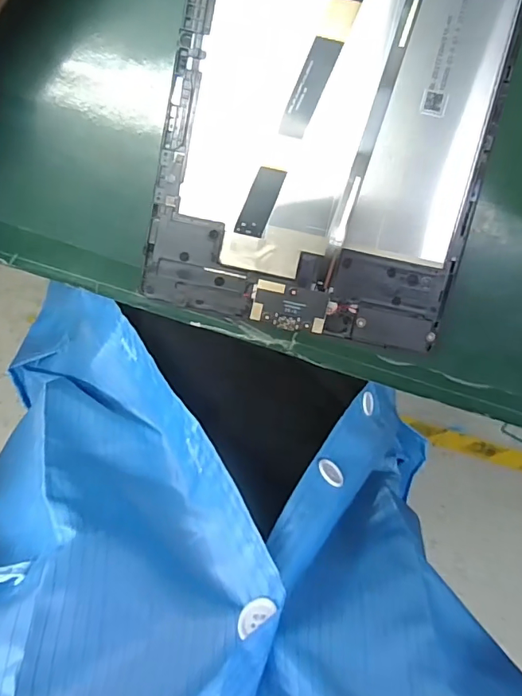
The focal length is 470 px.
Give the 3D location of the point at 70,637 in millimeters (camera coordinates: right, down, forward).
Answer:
(-71, 106, 194)

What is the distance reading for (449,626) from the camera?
273 mm

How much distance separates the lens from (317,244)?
0.221m

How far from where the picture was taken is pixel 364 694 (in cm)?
22.8

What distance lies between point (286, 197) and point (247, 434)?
0.207 metres

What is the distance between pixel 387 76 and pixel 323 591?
0.850 ft

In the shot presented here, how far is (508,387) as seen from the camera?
27.6 cm

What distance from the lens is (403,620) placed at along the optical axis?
0.858ft

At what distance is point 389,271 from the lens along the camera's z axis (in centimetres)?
22.6

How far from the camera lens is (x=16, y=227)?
0.805 ft

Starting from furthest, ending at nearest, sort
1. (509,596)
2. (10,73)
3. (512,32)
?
(509,596)
(10,73)
(512,32)

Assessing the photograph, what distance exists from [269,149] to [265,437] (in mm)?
236

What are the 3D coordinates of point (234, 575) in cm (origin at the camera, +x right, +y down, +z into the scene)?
(-1.4, 11.2, 25.9)

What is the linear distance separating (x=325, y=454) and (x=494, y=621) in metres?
1.193

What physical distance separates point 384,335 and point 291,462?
0.579ft

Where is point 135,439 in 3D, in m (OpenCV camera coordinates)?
(-0.085, 0.059, 0.331)

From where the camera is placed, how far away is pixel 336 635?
0.807 feet

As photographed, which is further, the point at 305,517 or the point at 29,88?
the point at 305,517

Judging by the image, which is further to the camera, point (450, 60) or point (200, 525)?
point (200, 525)

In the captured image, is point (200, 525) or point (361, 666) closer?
point (361, 666)

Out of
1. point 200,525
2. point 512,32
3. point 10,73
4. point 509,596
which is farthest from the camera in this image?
point 509,596

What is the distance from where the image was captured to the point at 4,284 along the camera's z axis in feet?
3.446

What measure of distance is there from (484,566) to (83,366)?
1.237m
